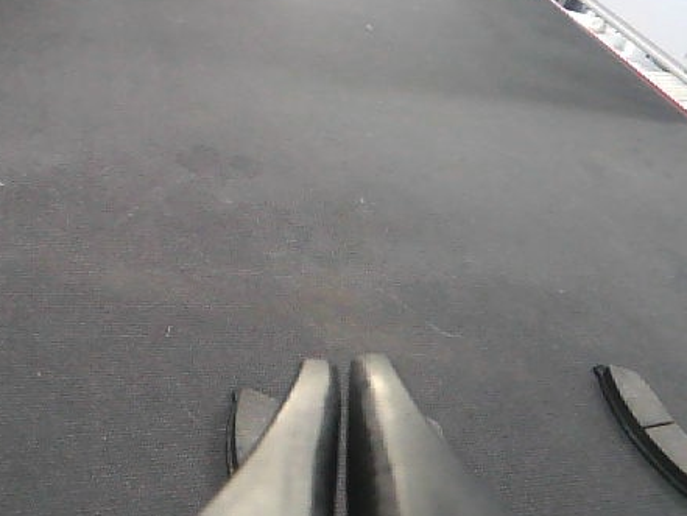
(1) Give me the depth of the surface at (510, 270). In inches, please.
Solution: 25.0 inches.
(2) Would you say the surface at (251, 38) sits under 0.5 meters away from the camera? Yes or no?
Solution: No
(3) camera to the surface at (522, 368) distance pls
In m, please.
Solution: It's roughly 0.543 meters from the lens.
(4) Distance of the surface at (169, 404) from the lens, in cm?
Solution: The surface at (169, 404) sits about 42.6 centimeters away.
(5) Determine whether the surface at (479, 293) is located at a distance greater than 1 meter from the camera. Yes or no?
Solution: No
